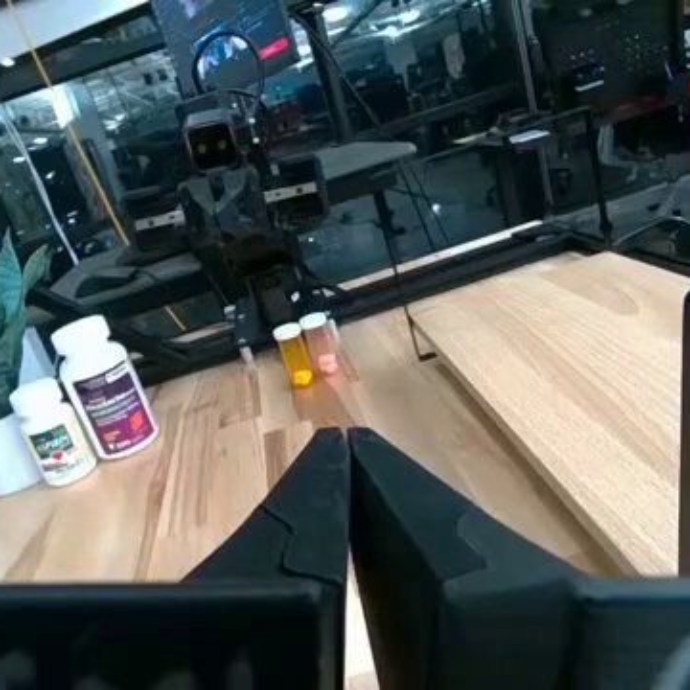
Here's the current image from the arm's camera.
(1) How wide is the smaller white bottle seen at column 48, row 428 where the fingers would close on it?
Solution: 4.9 cm
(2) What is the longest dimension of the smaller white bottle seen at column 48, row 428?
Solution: 9.7 cm
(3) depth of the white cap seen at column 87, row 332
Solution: 56.8 cm
